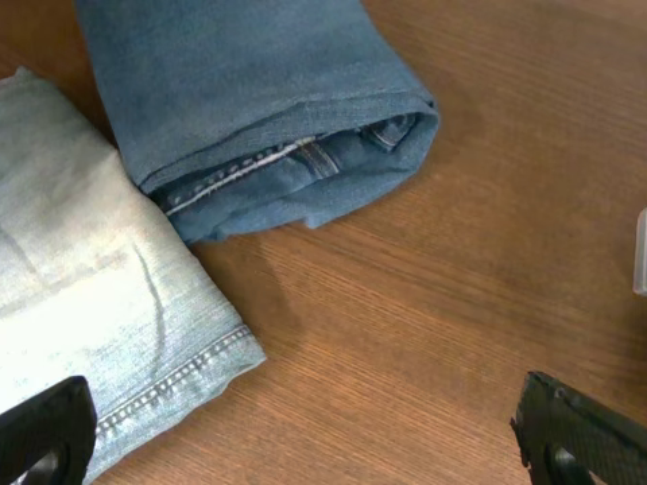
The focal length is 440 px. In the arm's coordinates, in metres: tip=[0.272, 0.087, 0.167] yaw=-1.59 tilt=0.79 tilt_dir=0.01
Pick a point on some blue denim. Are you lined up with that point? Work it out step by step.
Blue denim: pixel (271, 107)
Spot straight below the gripper: (316, 396)
Gap right in the image ≈ -0.024 m
Gap up in the image ≈ 0.157 m
Image right, in the arm's axes = (cos(yaw), sin(yaw)) = (cos(-1.59), sin(-1.59)) = (-0.019, -1.000)
Image up, in the arm's axes = (-sin(yaw), cos(yaw)) = (1.000, -0.019)
Move = gap right × image right + gap up × image up = -0.024 × (-0.019, -1.000) + 0.157 × (1.000, -0.019) = (0.157, 0.021) m
Target = tip + move = (0.272, 0.087) + (0.157, 0.021) = (0.429, 0.108) m
Length of the move = √(0.157² + 0.021²) = 0.158 m
Lined up (within 0.02 m)? 0.158 ≥ 0.02, so no
